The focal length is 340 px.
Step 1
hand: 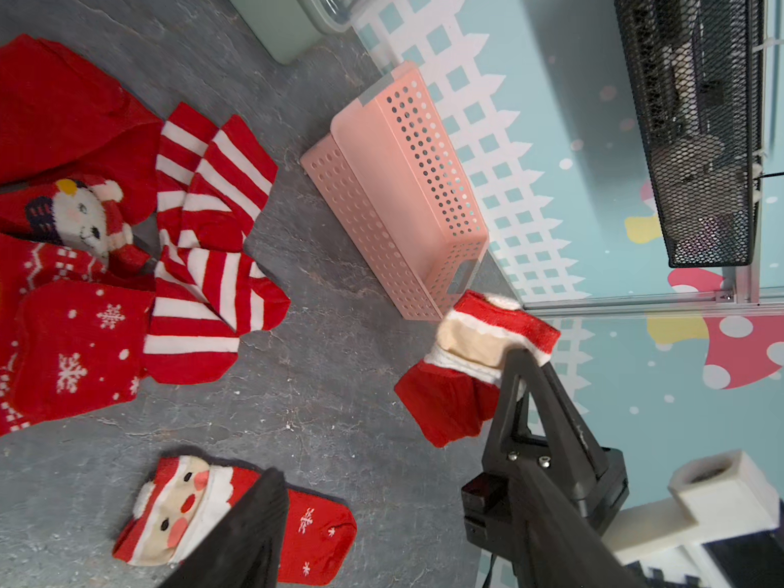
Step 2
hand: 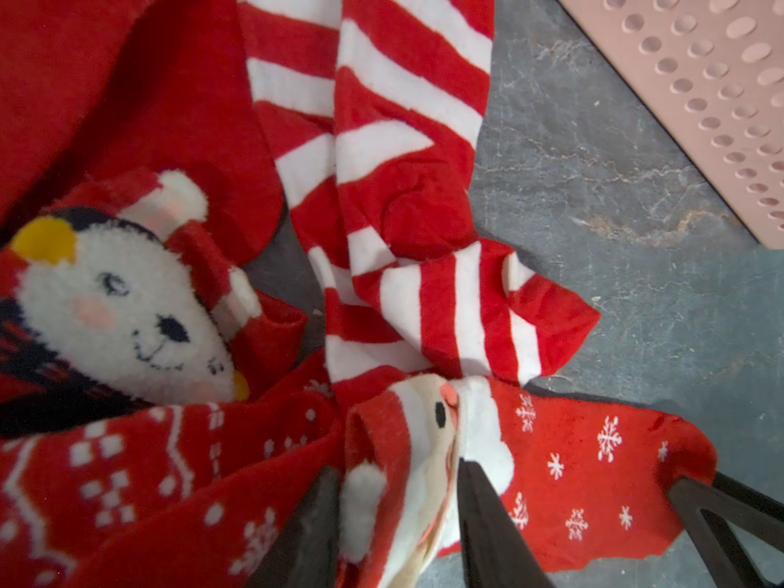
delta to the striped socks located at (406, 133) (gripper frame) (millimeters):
4 to the right; 81 up; 76 forward
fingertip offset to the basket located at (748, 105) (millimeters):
183 to the right; 91 up; 136 forward
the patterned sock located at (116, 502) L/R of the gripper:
left
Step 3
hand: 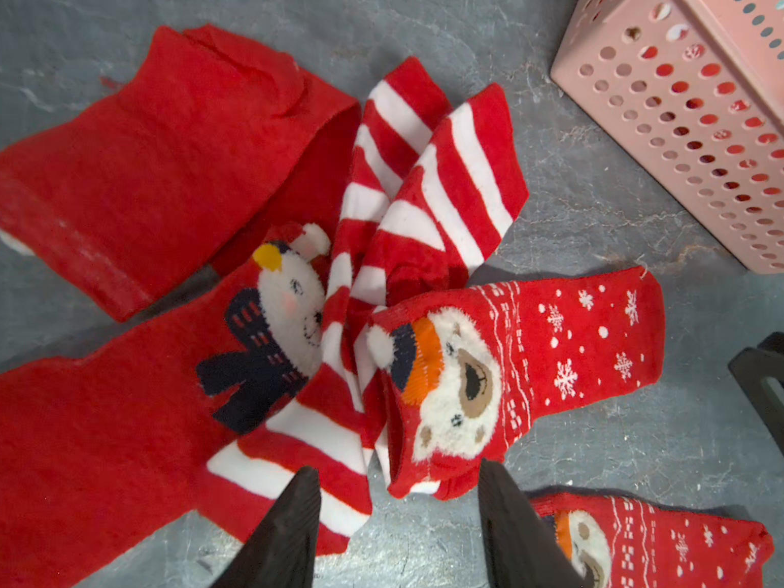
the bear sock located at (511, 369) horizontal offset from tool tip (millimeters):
65 to the right
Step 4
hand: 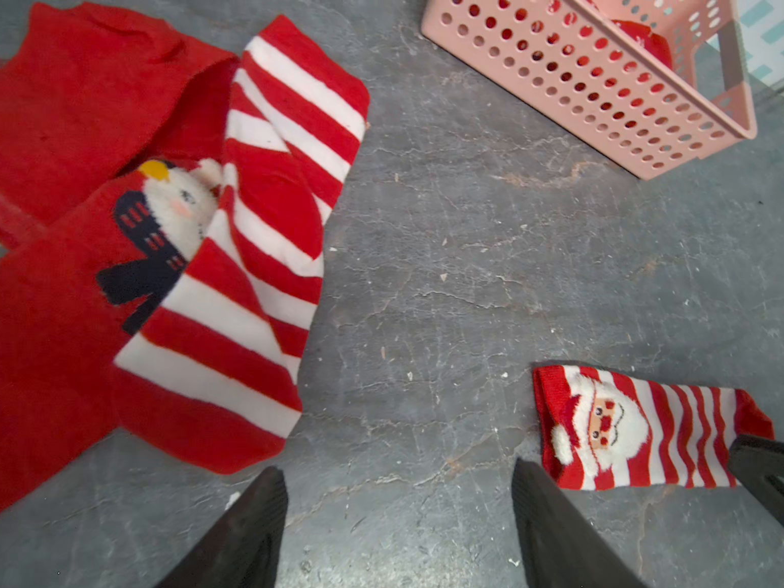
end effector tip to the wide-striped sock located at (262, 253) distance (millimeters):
122
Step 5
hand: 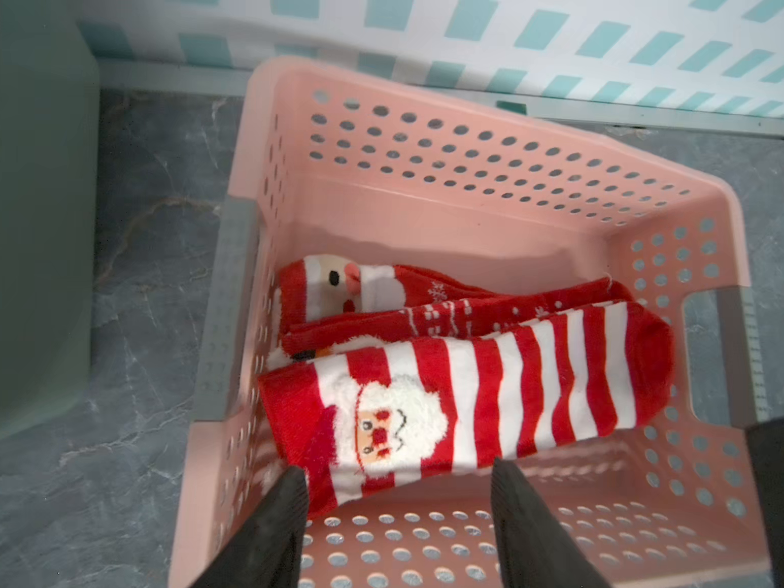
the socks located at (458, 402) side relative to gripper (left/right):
right
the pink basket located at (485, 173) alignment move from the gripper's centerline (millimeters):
57 to the right; 55 up
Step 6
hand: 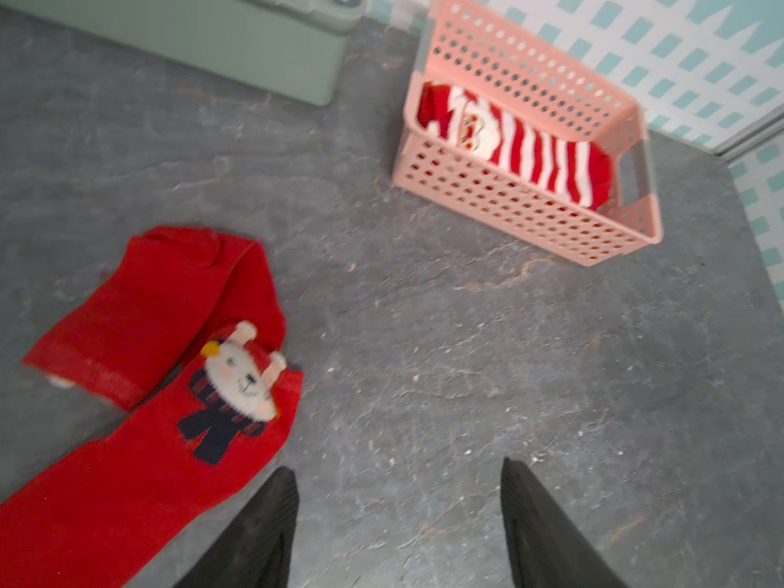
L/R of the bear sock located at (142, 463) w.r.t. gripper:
left
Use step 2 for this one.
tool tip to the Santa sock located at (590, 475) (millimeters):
149
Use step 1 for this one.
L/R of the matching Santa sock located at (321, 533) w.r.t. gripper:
left
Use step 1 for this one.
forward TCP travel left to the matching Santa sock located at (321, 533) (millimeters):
179
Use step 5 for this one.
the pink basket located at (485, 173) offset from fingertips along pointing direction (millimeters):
167
